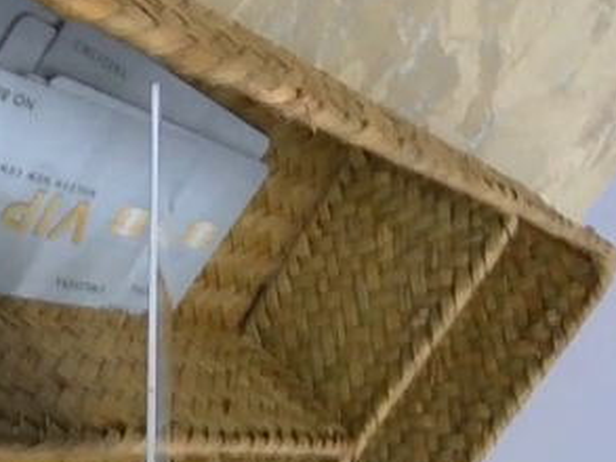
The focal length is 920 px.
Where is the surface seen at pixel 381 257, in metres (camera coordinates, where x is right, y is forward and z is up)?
(0.021, 0.281, -0.008)

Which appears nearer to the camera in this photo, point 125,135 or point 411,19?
point 125,135

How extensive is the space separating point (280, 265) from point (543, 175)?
0.161 m

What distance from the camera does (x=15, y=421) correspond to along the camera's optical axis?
0.579ft

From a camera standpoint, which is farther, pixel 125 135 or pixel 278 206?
pixel 278 206

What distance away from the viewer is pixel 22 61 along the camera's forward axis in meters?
0.192

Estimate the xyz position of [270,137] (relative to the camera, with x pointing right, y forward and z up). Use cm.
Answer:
(-1.2, 26.8, 2.7)

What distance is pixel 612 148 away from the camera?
0.448m

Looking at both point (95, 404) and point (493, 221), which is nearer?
point (95, 404)

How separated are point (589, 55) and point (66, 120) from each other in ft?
0.810

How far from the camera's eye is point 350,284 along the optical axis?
0.935 feet

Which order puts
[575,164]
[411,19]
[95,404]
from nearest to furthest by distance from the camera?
[95,404]
[411,19]
[575,164]

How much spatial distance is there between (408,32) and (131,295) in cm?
11.8

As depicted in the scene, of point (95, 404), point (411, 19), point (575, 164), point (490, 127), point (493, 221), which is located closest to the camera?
point (95, 404)

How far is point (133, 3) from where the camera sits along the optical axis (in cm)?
14.5

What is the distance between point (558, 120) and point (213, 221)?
189 millimetres

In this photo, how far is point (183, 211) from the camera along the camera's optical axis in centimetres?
24.9

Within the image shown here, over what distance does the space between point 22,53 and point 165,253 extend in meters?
0.080

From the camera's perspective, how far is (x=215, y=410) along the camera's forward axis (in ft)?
0.778

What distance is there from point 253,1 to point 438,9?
79 mm

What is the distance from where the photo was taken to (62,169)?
0.691 feet

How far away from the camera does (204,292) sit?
0.930 ft

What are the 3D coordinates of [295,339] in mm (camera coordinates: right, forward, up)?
(-5, 292, -35)
